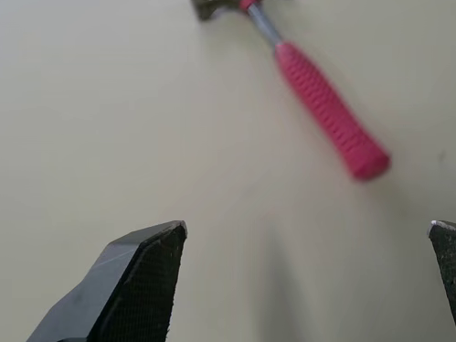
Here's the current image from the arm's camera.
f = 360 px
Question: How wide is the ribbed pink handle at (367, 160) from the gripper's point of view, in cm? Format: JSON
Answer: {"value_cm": 1.7}

